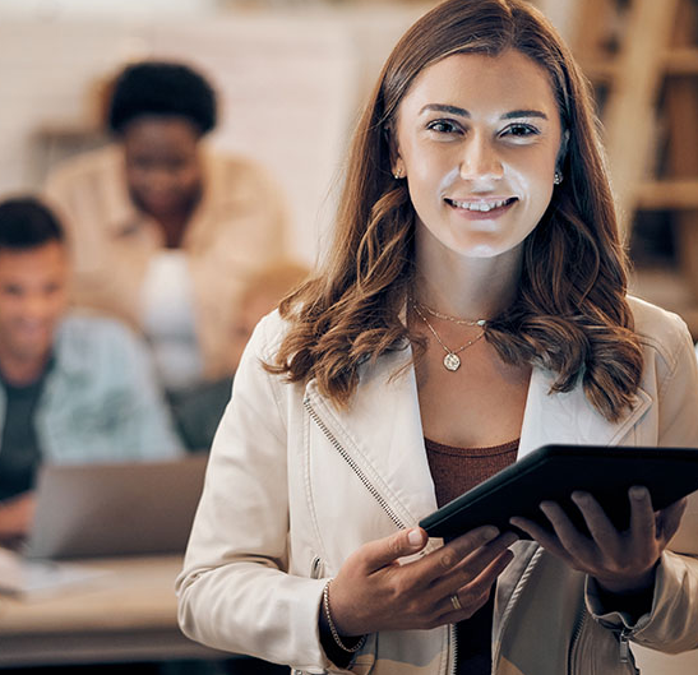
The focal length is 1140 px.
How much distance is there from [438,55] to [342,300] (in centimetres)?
31

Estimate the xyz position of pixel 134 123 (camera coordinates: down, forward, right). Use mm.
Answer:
(-858, 4561, -858)

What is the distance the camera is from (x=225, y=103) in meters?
4.70

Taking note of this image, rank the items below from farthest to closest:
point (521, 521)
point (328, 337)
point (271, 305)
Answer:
point (271, 305)
point (328, 337)
point (521, 521)

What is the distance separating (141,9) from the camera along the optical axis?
574cm

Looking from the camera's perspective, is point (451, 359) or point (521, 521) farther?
point (451, 359)

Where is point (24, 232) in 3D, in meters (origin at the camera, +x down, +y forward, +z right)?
(-0.41, 4.46, -1.27)

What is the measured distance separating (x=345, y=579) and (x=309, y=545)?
0.12 metres

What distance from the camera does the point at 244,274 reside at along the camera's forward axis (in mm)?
4607

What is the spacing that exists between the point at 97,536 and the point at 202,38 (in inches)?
111

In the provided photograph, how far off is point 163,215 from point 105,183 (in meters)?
0.27

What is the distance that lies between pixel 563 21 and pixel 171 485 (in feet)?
9.78

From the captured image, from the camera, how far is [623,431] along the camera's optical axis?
127 centimetres

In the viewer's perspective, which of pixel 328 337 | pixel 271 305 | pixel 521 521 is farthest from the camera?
pixel 271 305

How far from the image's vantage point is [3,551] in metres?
2.58

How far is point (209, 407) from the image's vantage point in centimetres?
435

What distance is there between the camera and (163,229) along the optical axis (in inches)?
183

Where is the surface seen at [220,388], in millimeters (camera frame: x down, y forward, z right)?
(197, 4405, -498)

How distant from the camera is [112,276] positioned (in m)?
4.55

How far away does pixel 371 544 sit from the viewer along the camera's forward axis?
118 centimetres

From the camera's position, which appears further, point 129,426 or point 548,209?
point 129,426

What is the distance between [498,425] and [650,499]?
254 mm
